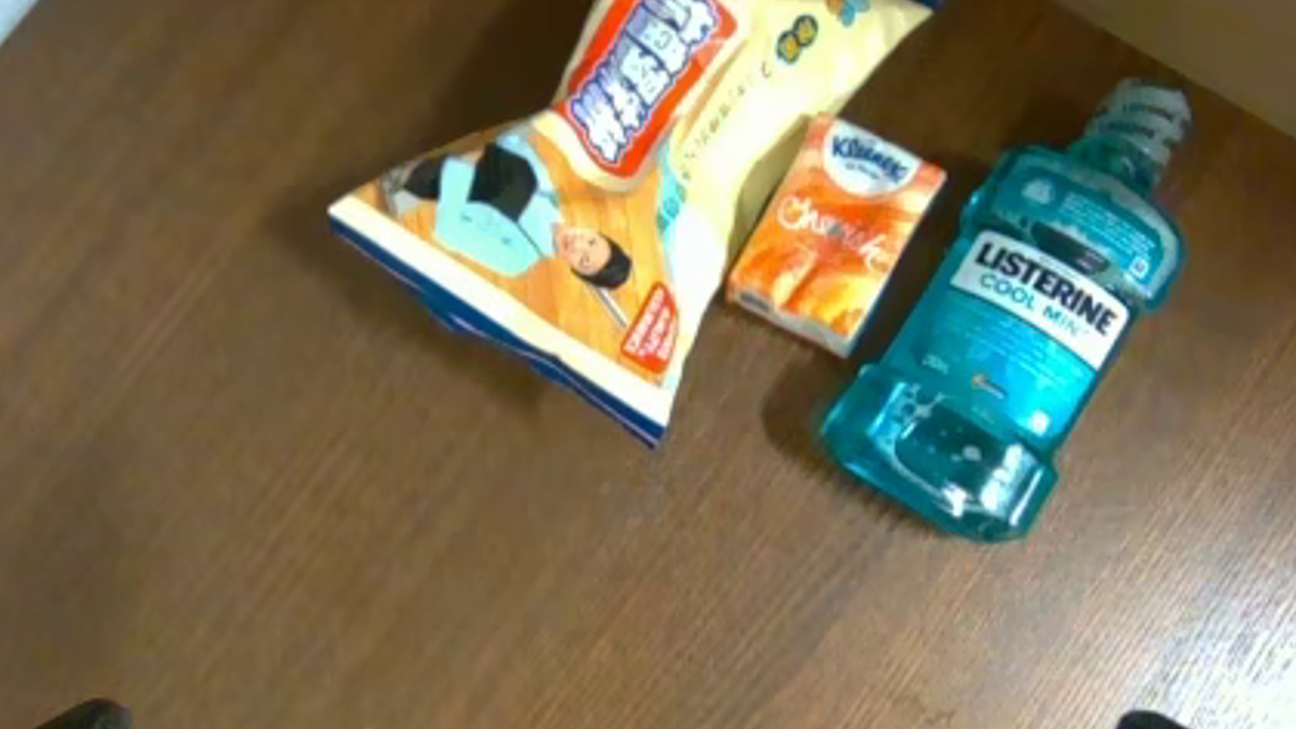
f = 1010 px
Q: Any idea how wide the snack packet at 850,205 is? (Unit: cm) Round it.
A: 5cm.
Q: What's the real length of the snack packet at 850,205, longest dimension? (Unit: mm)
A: 78mm.
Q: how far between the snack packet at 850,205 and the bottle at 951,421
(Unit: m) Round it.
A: 0.09m.
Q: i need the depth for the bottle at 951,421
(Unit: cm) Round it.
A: 34cm.
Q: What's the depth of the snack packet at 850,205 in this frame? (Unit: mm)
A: 364mm.
